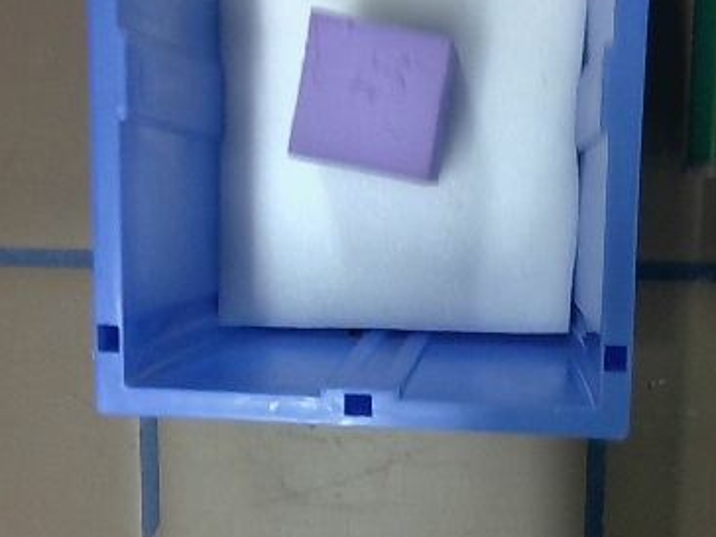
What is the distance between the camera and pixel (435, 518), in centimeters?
55.7cm.

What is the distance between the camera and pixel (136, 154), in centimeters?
41.2cm.

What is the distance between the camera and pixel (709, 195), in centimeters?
50.7cm.

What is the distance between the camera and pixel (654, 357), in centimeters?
52.2cm.

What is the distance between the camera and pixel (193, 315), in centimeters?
47.6cm.

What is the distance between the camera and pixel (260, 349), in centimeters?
48.4cm.

